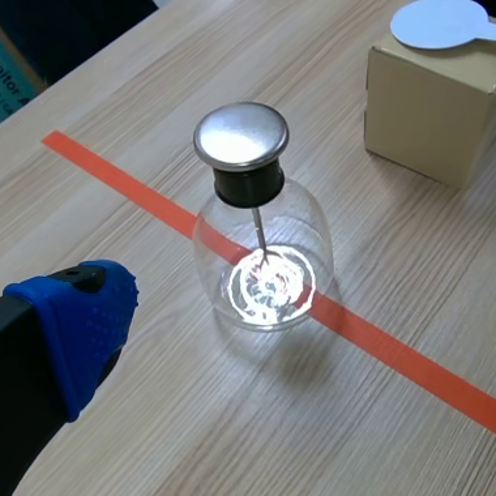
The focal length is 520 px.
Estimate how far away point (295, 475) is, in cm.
31.8
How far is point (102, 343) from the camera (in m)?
0.100
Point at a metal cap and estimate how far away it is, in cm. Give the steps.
Location: (240, 136)
Edge pixels: (195, 137), (287, 137)
Span in the image = 287 − 195 = 92 px
Actual span ≈ 4.8 cm
Depth = focal length × actual span ÷ span in the image = 520 × 4.8 ÷ 92 = 27.1 cm
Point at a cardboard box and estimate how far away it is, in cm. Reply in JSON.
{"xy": [432, 99], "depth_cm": 37.2}
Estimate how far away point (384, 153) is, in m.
0.445
